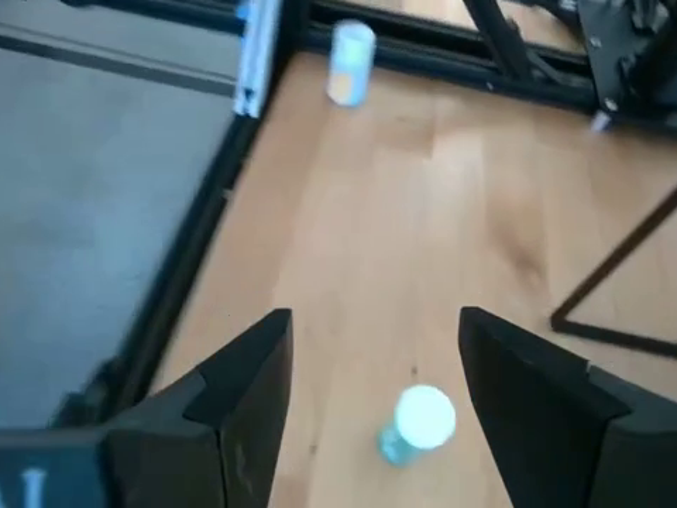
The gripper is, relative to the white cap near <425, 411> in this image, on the left.
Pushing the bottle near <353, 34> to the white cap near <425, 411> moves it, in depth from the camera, closer
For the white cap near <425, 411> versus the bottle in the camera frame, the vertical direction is down.
